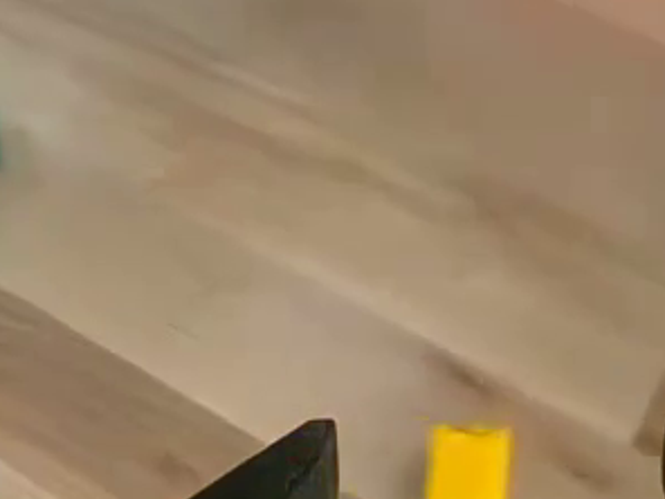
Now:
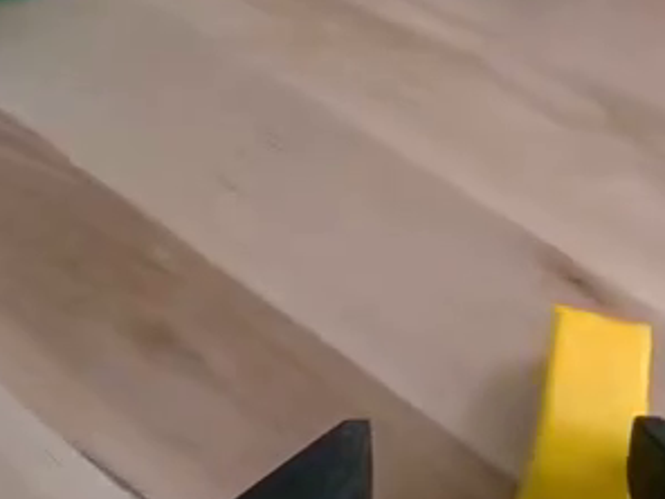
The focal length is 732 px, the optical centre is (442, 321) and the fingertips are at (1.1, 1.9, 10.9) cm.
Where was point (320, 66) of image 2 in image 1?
[226, 198]
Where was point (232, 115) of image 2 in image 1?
[171, 262]
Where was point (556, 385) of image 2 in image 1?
[433, 493]
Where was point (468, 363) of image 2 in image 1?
[385, 454]
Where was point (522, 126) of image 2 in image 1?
[402, 232]
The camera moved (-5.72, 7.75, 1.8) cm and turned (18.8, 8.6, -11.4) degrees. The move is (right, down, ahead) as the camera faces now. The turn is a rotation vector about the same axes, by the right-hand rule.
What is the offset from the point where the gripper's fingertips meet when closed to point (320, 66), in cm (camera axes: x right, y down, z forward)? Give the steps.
Match in image 1: (226, 198)
Lens distortion: small
Without the rotation = (226, 198) rotated by (-18.8, -8.6, 11.4) degrees = (109, 385)
Parallax in y = 385 − 66 = 319 px
Pixels from centre = 385 − 321 = 64 px
Depth = (focal length × move down − pixels from centre × move ahead) ÷ parallax = (732 × 7.75 − 64 × 1.8) ÷ 319 = (5673 − 115.2) ÷ 319 = 5557.8 ÷ 319 = 17.4 cm
Right of the camera = (x − centre x) × depth ÷ focal length = (320 − 442) × 17.4 ÷ 732 = -2.9 cm
Down from the camera = (y − centre y) × depth ÷ focal length = (66 − 321) × 17.4 ÷ 732 = -6.1 cm
From the fingertips = (right, down, depth) − fingertips = (-2.9, -6.1, 17.4) − (1.1, 1.9, 10.9) = (-4.0, -8.0, 6.5) cm
Would the fingertips close on that exact spot? no
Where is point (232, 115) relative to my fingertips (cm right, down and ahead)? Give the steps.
Match in image 1: (171, 262)
Lens distortion: small
Without the rotation = (171, 262) rotated by (-18.8, -8.6, 11.4) degrees = (26, 439)
Parallax in y = 439 − 115 = 324 px
Pixels from centre = 439 − 321 = 118 px
Depth = (focal length × move down − pixels from centre × move ahead) ÷ parallax = (732 × 7.75 − 118 × 1.8) ÷ 324 = (5673 − 212.4) ÷ 324 = 5460.6 ÷ 324 = 16.9 cm
Right of the camera = (x − centre x) × depth ÷ focal length = (232 − 442) × 16.9 ÷ 732 = -4.8 cm
Down from the camera = (y − centre y) × depth ÷ focal length = (115 − 321) × 16.9 ÷ 732 = -4.8 cm
From the fingertips = (right, down, depth) − fingertips = (-4.8, -4.8, 16.9) − (1.1, 1.9, 10.9) = (-5.9, -6.7, 6.0) cm
Would the fingertips close on that exact spot? no
